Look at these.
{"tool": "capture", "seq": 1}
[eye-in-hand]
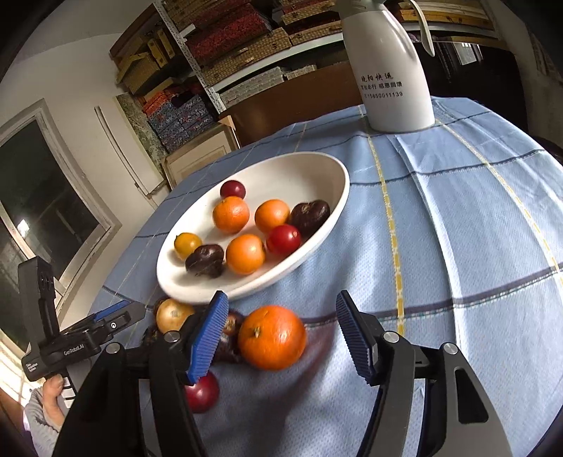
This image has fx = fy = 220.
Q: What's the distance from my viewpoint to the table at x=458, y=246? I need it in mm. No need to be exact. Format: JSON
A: {"estimate_mm": 134}
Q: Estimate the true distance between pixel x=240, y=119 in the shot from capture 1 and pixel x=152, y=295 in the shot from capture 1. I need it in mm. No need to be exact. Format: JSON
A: {"estimate_mm": 1165}
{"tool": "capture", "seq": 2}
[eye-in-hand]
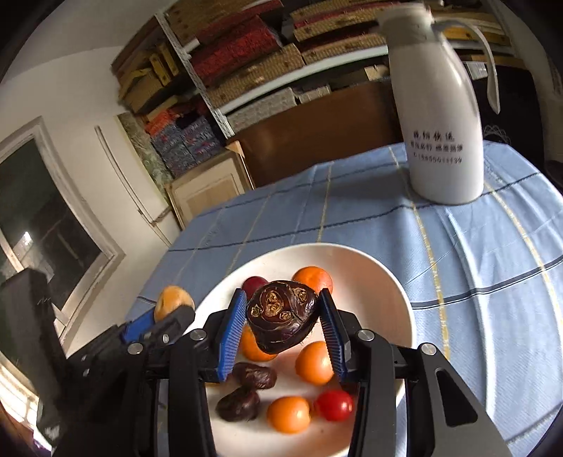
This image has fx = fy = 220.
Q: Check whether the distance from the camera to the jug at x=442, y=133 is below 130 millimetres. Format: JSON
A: {"estimate": false}
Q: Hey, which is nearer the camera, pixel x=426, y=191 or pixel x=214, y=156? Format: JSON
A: {"estimate": "pixel x=426, y=191"}
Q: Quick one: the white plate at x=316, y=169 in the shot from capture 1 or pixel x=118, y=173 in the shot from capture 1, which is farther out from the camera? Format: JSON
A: {"estimate": "pixel x=118, y=173 in the shot from capture 1"}
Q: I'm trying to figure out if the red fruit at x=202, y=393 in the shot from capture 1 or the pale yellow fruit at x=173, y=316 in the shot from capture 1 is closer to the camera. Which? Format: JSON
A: {"estimate": "red fruit"}
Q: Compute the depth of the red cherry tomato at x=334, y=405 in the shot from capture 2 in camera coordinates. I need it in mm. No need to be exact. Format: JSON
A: {"estimate_mm": 122}
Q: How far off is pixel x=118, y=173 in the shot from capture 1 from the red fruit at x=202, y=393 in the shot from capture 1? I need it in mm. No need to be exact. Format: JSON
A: {"estimate_mm": 1541}
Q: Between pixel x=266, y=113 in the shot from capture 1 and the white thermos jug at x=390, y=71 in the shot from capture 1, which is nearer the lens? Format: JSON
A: {"estimate": "white thermos jug at x=390, y=71 in the shot from capture 1"}
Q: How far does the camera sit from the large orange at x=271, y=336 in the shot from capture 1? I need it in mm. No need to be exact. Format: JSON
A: {"estimate_mm": 119}
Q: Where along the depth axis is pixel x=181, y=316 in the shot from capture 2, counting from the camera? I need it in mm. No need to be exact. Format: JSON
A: {"estimate_mm": 154}
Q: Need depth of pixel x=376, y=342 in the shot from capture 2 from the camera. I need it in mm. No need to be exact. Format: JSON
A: {"estimate_mm": 69}
